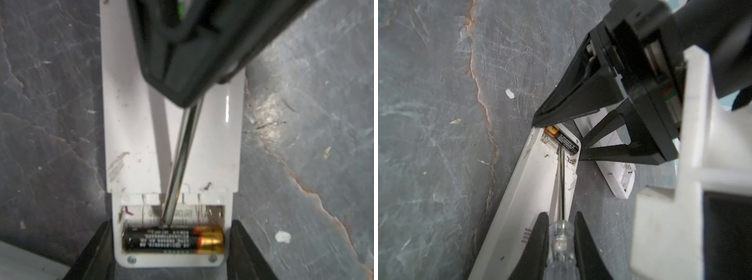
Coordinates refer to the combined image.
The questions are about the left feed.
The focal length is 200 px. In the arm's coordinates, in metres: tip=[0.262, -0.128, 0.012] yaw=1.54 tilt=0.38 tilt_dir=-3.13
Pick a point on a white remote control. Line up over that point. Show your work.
White remote control: at (135, 133)
Going straight down, the gripper lands at: (169, 235)
Offset right in the image ≈ -0.012 m
Offset up in the image ≈ 0.048 m
Image right, in the arm's axes = (cos(yaw), sin(yaw)) = (cos(1.54), sin(1.54)) = (0.031, 1.000)
Image up, in the arm's axes = (-sin(yaw), cos(yaw)) = (-1.000, 0.031)
Move = offset right × image right + offset up × image up = -0.012 × (0.031, 1.000) + 0.048 × (-1.000, 0.031) = (-0.048, -0.011) m
Goal = tip + move = (0.262, -0.128) + (-0.048, -0.011) = (0.214, -0.139) m
Distance to move = √((-0.048)² + (-0.011)²) = 0.049 m
Already lined up (within 0.02 m)? 0.049 ≥ 0.02, so no
